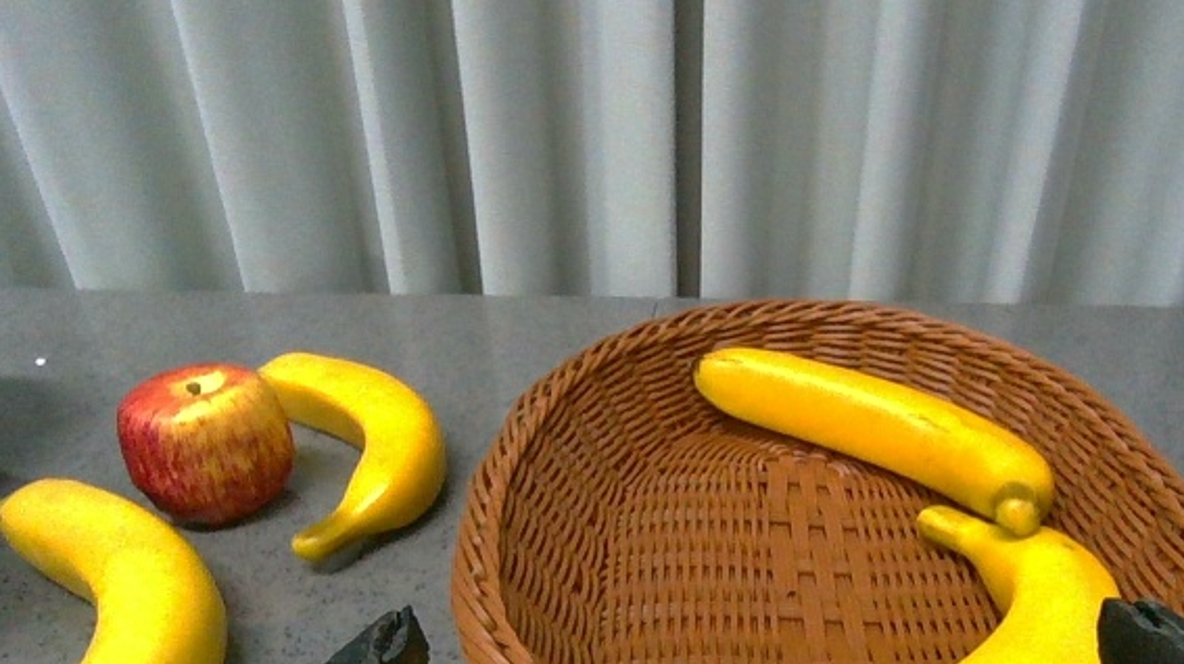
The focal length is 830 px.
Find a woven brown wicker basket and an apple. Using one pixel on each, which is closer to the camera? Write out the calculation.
Woven brown wicker basket: at (698, 591), depth: about 32.6 cm
Apple: at (201, 429), depth: about 36.0 cm
Compare the depths: 32.6 < 36.0
Closer to the camera: woven brown wicker basket
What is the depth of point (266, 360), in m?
0.547
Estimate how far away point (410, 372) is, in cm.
52.5
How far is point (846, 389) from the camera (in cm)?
38.9
